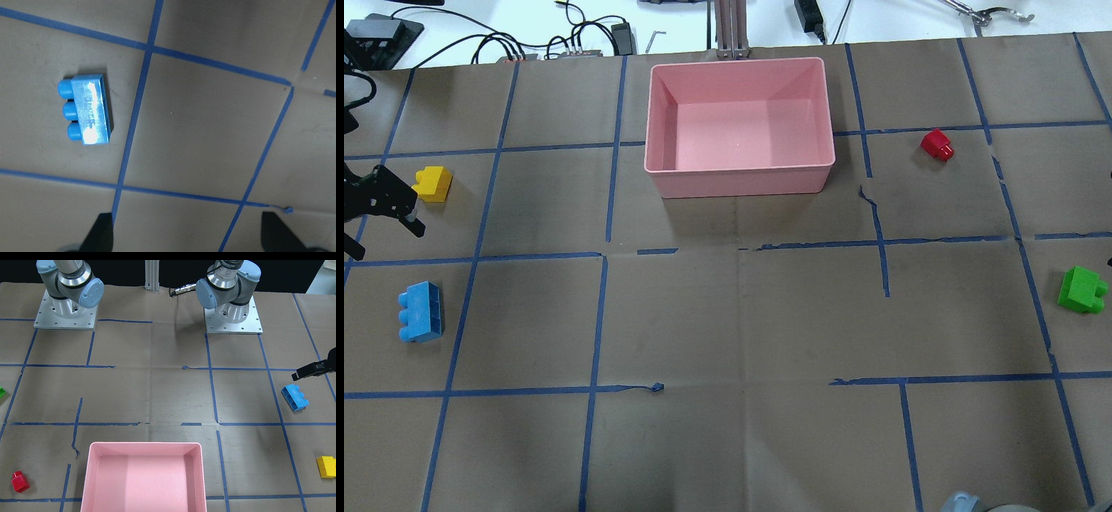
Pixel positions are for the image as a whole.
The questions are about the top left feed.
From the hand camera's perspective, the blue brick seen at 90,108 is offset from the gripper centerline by 6.2 centimetres up.
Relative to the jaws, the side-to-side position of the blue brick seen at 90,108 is 12.1 centimetres left.
